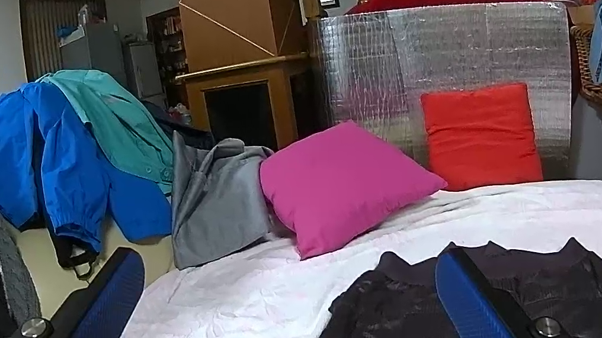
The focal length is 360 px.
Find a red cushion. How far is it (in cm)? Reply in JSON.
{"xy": [480, 133], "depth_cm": 108.7}
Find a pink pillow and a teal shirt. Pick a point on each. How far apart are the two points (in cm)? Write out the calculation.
Pink pillow: at (335, 184), depth ~ 85.1 cm
Teal shirt: at (127, 133), depth ~ 88.0 cm
Difference across the image ~ 54.1 cm
Depth difference = 88.0 - 85.1 = 2.9 cm
Straight-line distance = sqrt(difference across the image**2 + depth difference**2) = sqrt(54.1**2 + 2.9**2) = 54.2 cm
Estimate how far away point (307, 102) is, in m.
1.388
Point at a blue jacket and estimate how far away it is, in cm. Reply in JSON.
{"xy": [42, 162], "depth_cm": 60.6}
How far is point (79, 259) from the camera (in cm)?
61.1
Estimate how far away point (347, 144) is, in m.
0.961
